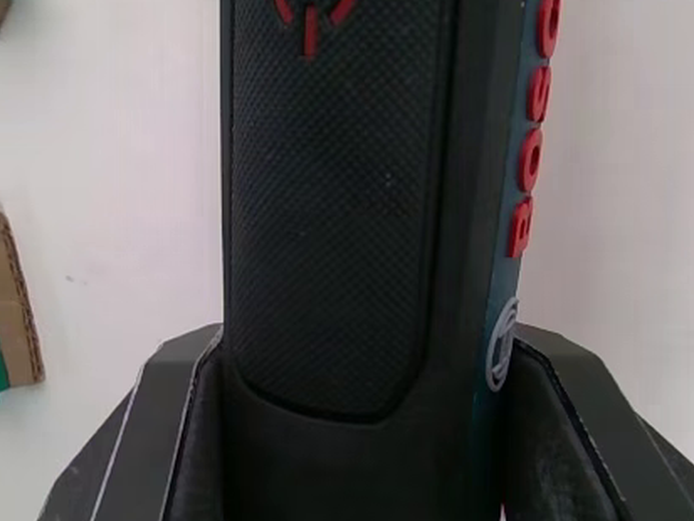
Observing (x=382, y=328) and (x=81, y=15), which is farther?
(x=81, y=15)

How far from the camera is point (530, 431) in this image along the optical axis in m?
0.08

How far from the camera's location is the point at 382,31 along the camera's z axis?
6.4 centimetres

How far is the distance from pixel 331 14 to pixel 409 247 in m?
0.02

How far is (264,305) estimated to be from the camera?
7.4 centimetres

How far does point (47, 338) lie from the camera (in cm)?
16.0

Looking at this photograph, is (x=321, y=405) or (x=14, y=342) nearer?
(x=321, y=405)

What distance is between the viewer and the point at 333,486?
7.4cm

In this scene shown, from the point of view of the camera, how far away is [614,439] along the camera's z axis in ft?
0.22

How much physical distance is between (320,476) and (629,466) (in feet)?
0.11

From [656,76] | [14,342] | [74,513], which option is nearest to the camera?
[74,513]

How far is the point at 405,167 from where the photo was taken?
66 mm

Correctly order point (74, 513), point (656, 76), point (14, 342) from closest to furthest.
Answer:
point (74, 513) < point (656, 76) < point (14, 342)

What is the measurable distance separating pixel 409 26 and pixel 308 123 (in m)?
0.01

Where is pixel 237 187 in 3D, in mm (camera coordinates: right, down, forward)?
(-12, -8, 75)

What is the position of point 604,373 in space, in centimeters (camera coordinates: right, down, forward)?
(2.9, 1.3, 7.5)

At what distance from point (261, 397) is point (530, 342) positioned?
1.32 inches

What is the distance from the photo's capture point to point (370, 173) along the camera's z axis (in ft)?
0.22

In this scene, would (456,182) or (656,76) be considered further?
(656,76)

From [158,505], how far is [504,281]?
4.2cm

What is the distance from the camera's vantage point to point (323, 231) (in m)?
0.07

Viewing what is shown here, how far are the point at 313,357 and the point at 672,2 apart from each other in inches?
3.30

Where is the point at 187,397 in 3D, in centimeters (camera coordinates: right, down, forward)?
(-1.8, 1.5, 7.3)
